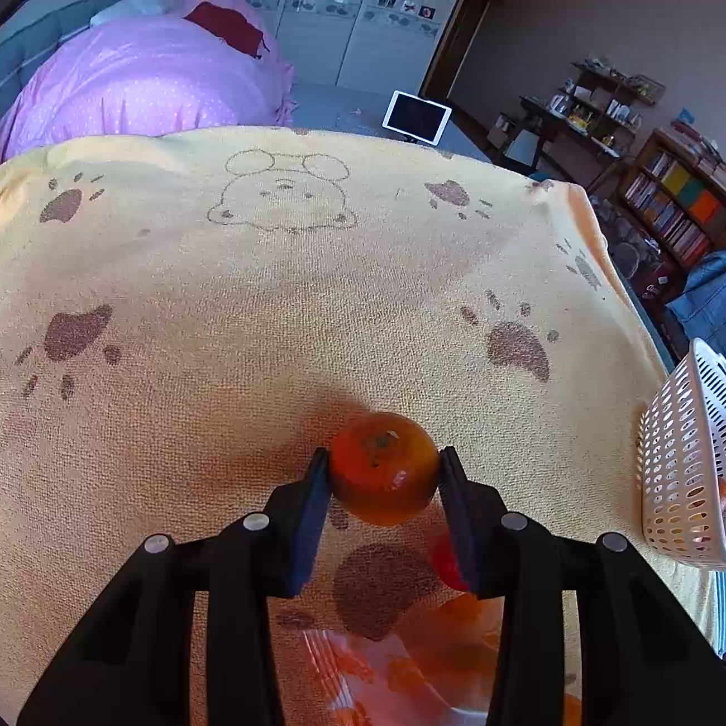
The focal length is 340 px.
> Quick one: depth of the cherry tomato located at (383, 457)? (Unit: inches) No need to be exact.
4 in
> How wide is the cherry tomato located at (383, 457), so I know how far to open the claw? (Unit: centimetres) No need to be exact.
4 cm
